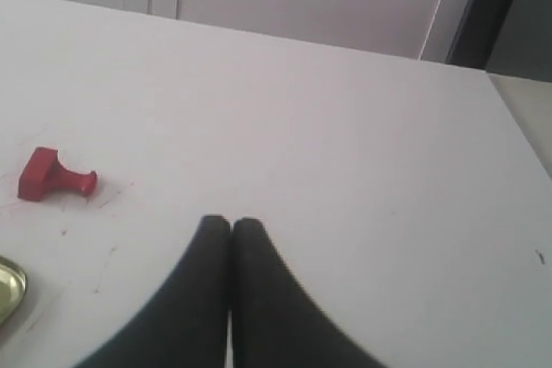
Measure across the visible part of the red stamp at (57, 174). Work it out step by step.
Real span ~ 5.6 cm
Opposite edges: (21, 174), (96, 174)
Span in the image = 96 - 21 = 75 px
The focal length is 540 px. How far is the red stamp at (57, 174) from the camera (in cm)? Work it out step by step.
Depth = focal length * real span / span in the image = 540 * 5.6 / 75 = 40.3 cm
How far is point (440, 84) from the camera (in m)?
0.66
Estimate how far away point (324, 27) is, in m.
0.85
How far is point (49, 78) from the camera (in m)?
0.58
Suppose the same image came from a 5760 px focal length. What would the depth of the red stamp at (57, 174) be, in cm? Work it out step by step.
Depth = focal length * real span / span in the image = 5760 * 5.6 / 75 = 430.1 cm
